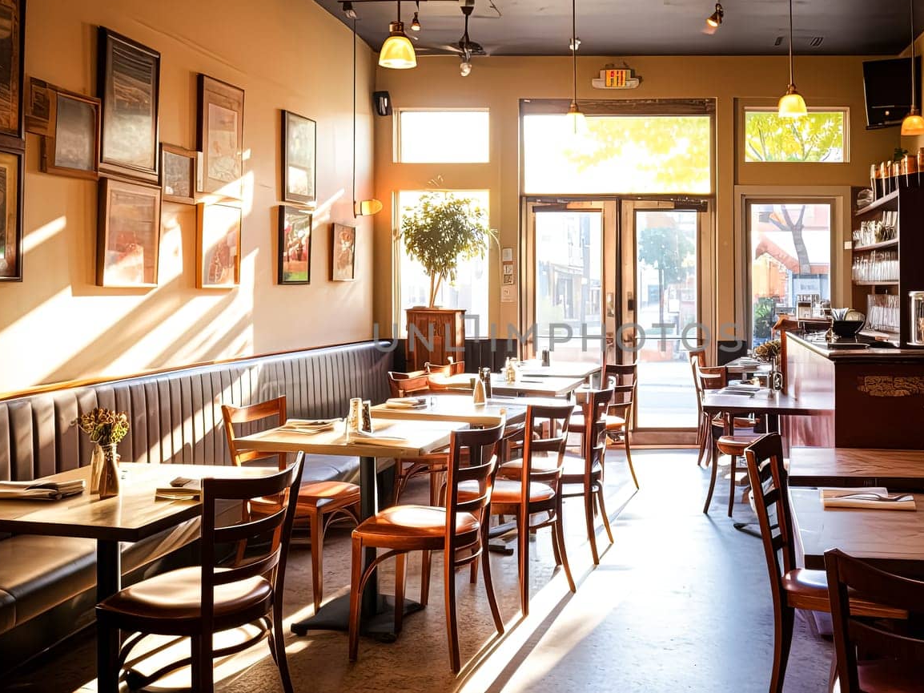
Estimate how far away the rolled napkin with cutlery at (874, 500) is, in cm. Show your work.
Endpoints: (820, 497), (914, 499)
Real span ~ 33.2 cm
Span in pixels = sqrt((914 - 820)**2 + (499 - 497)**2) = 94 px
Focal length ~ 830 px
Distance from the camera = focal length * real span / span in pixels = 830 * 33.2 / 94 = 293.1 cm
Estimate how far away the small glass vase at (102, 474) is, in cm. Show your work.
Endpoints: (103, 445), (103, 498)
Real span ~ 20.1 cm
Span in pixels = 498 - 445 = 53 px
Distance from the camera = focal length * real span / span in pixels = 830 * 20.1 / 53 = 314.8 cm
